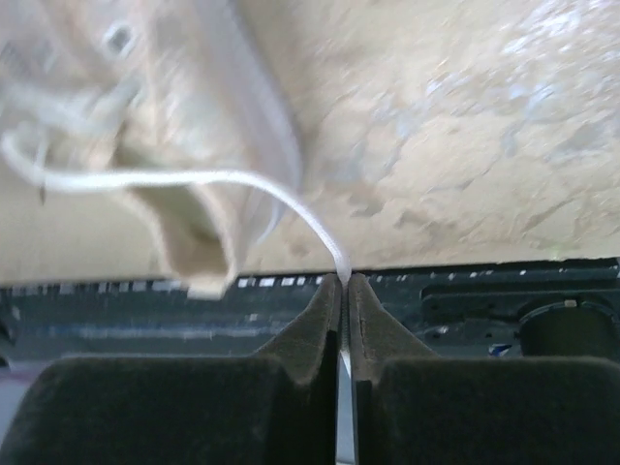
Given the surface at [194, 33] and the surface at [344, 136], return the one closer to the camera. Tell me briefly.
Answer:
Should be the surface at [194, 33].
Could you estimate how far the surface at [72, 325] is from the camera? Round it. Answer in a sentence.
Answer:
I'd say 42 cm.
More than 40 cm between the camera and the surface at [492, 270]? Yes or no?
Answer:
No
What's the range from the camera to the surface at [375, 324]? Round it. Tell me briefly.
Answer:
10 cm, roughly.
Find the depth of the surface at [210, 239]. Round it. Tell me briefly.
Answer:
Roughly 19 cm from the viewpoint.
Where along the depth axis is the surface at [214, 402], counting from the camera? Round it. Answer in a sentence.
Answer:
The surface at [214, 402] sits about 3 cm away.
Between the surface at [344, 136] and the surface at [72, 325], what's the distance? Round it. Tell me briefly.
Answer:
Approximately 34 cm.
